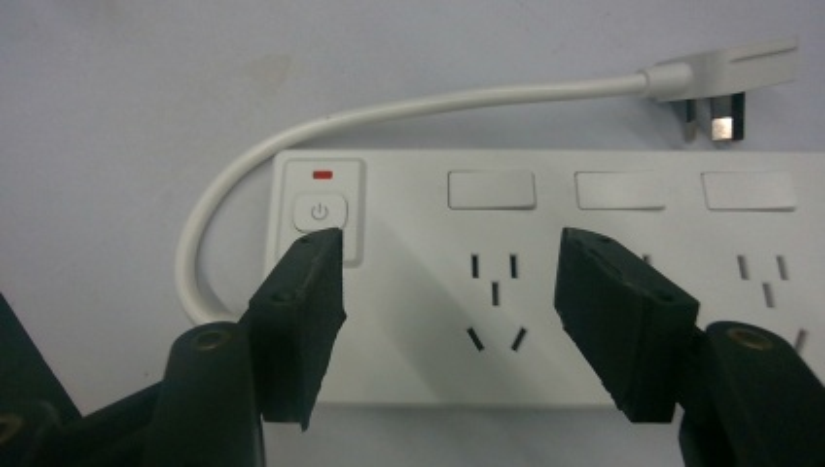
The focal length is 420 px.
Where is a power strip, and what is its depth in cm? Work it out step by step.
Position in the image: (450, 216)
Edges: (545, 152), (545, 405)
Size in the image = 405 - 152 = 253 px
True size ~ 8.4 cm
Distance = focal length * true size / size in the image = 420 * 8.4 / 253 = 13.9 cm
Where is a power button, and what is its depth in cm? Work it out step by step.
Position in the image: (320, 213)
Edges: (294, 214), (347, 214)
Size in the image = 347 - 294 = 53 px
True size ~ 1.8 cm
Distance = focal length * true size / size in the image = 420 * 1.8 / 53 = 14.3 cm
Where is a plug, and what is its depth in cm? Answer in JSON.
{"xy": [703, 82], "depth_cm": 15.1}
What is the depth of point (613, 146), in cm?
17.6
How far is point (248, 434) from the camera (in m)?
0.05
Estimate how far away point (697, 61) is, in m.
0.15
